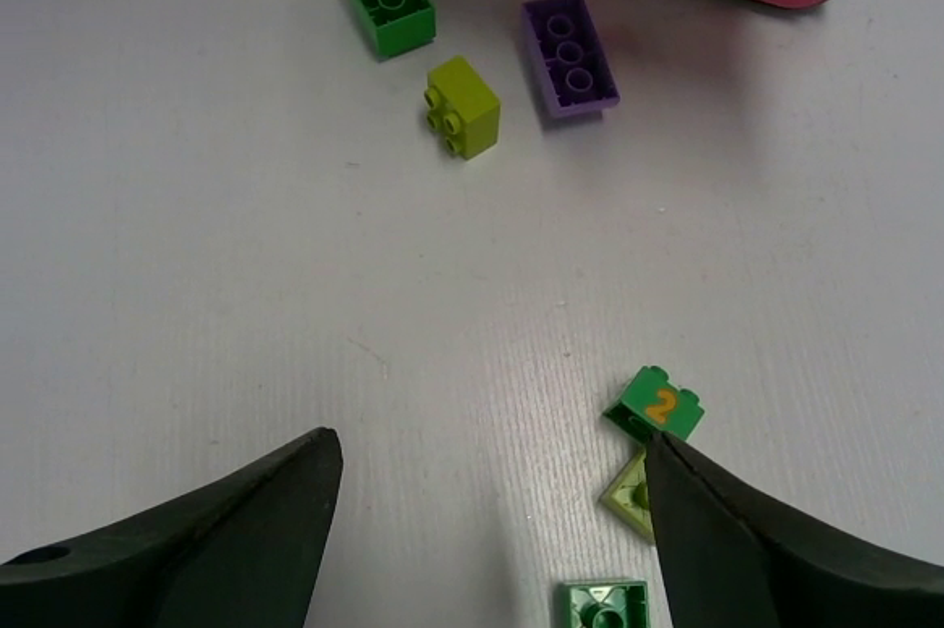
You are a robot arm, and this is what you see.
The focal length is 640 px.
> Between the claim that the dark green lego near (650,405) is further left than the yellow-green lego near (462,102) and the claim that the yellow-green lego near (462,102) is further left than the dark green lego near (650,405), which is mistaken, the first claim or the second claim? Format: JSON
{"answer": "the first claim"}
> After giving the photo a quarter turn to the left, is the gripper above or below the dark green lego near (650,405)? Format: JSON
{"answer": "below"}
